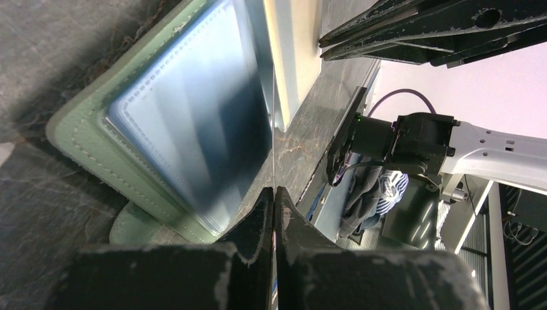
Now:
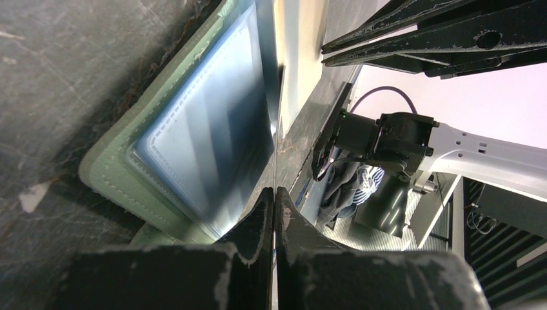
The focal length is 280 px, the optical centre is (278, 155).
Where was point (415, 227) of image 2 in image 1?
[447, 240]
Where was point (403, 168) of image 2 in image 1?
[423, 171]
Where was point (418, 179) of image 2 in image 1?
[445, 187]
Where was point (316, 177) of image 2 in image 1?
[332, 182]
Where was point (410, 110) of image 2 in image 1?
[429, 111]
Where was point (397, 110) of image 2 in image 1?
[414, 111]
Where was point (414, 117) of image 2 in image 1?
[433, 117]
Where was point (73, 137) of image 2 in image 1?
[39, 99]
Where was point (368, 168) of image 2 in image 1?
[391, 176]
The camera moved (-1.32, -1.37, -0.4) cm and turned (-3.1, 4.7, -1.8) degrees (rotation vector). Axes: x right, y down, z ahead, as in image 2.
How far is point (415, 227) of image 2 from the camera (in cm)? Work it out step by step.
Match in image 1: (447, 240)
Lens distortion: small
Corrected for the turn = (447, 240) rotated by (3.1, -4.7, 1.8) degrees = (413, 225)
Shift in x = 413 - 415 = -2 px, too small to triangulate
Depth by eye ≈ 110.4 cm
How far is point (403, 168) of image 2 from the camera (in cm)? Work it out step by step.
Match in image 1: (423, 171)
Lens distortion: small
Corrected for the turn = (423, 171) rotated by (3.1, -4.7, 1.8) degrees = (394, 160)
Shift in x = 394 - 403 = -9 px, too small to triangulate
Depth by eye ≈ 41.3 cm
